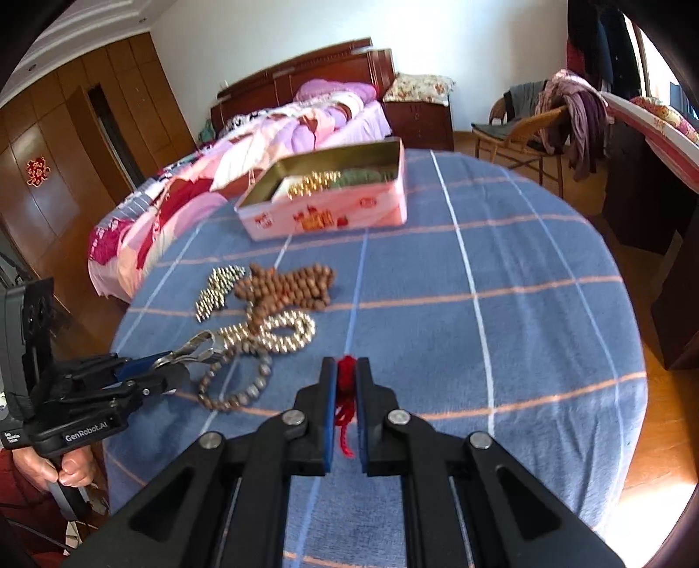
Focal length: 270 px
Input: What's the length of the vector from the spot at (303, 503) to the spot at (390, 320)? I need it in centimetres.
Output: 13.4 cm.
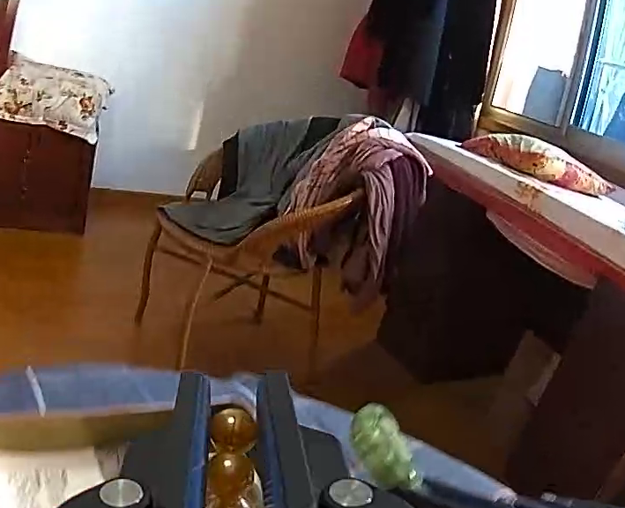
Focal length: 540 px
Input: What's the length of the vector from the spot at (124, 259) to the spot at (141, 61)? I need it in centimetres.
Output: 93.6 cm.
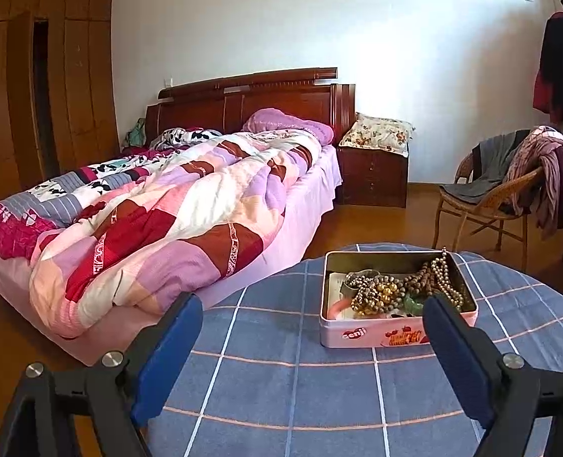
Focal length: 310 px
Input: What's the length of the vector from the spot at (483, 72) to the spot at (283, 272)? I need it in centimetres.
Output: 253.5 cm.
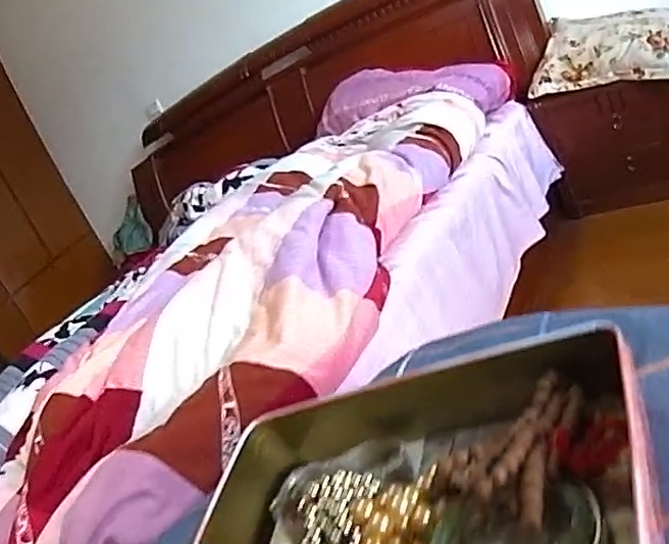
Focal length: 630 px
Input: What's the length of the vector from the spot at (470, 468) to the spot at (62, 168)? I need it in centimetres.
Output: 384.7 cm.
